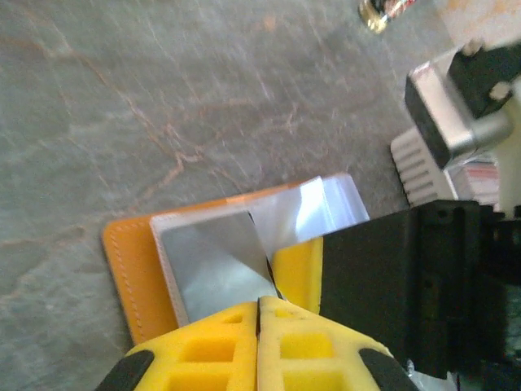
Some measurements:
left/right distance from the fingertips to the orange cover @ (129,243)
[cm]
5.1 centimeters to the left

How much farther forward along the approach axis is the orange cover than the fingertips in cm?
approx. 3.3 centimeters

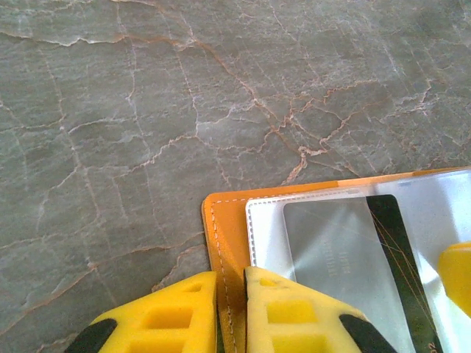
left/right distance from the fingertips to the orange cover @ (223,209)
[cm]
0.5 centimeters to the left

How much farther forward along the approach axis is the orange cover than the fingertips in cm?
approx. 1.9 centimeters

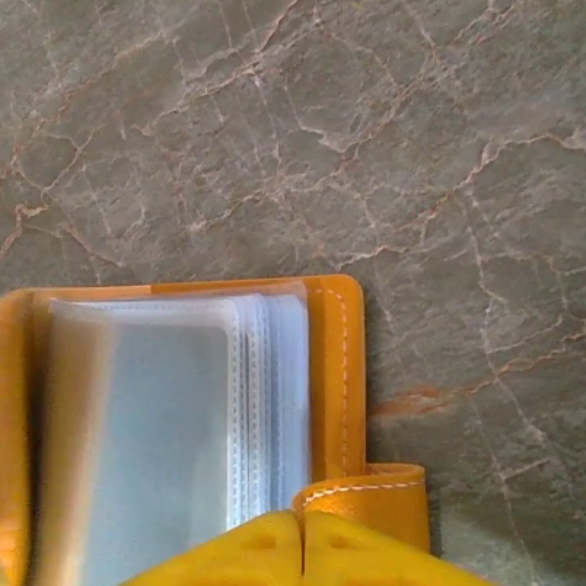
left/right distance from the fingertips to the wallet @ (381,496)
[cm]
1.3 centimeters to the right

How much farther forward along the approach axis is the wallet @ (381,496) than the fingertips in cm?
approx. 1.4 centimeters

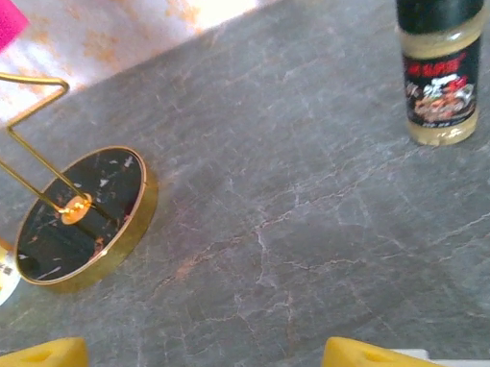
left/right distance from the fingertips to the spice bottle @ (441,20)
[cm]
11.2 centimeters to the right

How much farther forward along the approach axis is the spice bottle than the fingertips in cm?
approx. 13.0 centimeters

